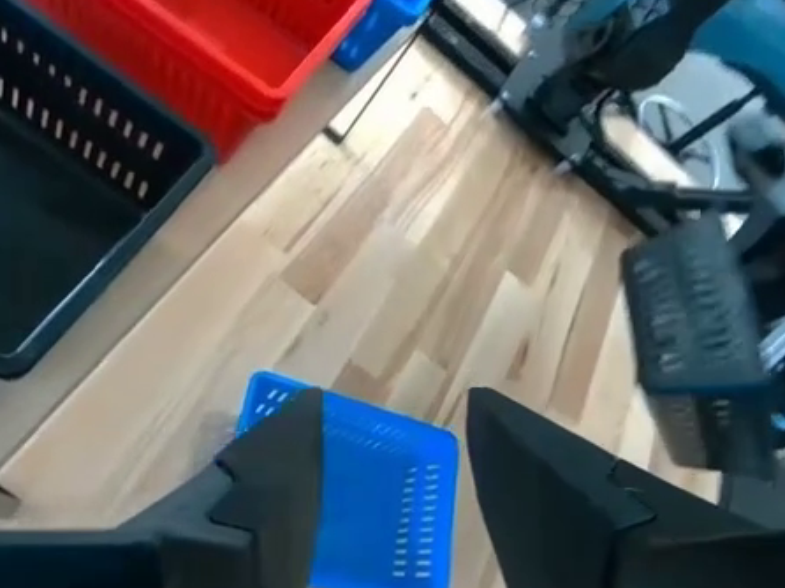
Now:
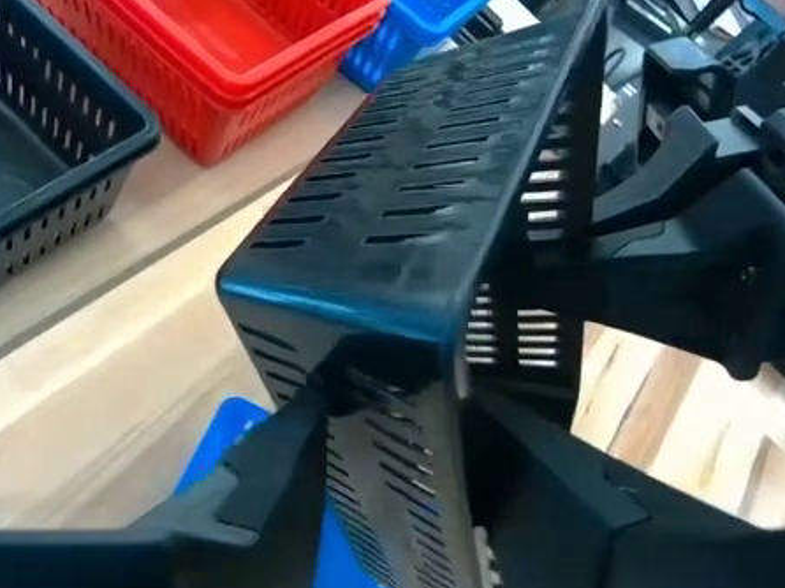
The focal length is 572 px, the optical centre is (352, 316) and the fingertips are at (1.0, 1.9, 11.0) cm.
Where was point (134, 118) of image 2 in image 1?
[189, 144]
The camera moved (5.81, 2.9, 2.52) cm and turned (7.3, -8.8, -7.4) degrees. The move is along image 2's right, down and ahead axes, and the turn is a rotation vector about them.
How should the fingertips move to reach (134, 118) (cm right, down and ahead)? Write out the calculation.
In image 1: (189, 144)
Lens distortion: small
Corrected for the turn = (189, 144) rotated by (-7.3, 8.8, 7.4) degrees = (301, 212)
Shift in x = 301 - 134 = 167 px
Pixels from centre = 301 - 352 = -51 px
Depth = (focal length * move right - pixels from centre * move ahead) / shift = (572 * 5.81 - (-51) * 2.52) / 167 = (3323.32 - (-128.52)) / 167 = 3451.84 / 167 = 20.7 cm
Right of the camera = (x - centre x) * depth / focal length = (134 - 352) * 20.7 / 572 = -7.9 cm
Down from the camera = (y - centre y) * depth / focal length = (118 - 316) * 20.7 / 572 = -7.2 cm
Offset = (right, down, depth) - fingertips = (-7.9, -7.2, 20.7) - (1.0, 1.9, 11.0) = (-8.9, -9.1, 9.7) cm
Would the fingertips close on that exact spot? no
